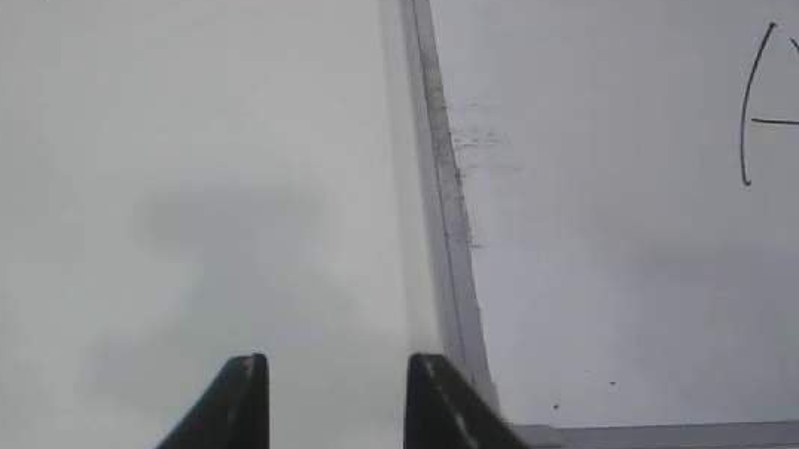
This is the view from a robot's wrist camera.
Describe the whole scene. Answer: A white board with a scuffed grey frame fills the right side of the view, with a few black marker strokes near its upper right. To the left is a plain, pale surface with soft shadows or reflections. Two black gripper fingers reach in from the bottom edge.
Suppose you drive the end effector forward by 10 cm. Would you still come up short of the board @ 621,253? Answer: yes
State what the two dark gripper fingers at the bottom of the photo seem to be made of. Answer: They seem to be made of black plastic or rubber.
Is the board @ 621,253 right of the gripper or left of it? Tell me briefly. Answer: The board @ 621,253? right.
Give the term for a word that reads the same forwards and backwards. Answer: Palindrome
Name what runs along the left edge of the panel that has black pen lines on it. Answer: A grey frame strip
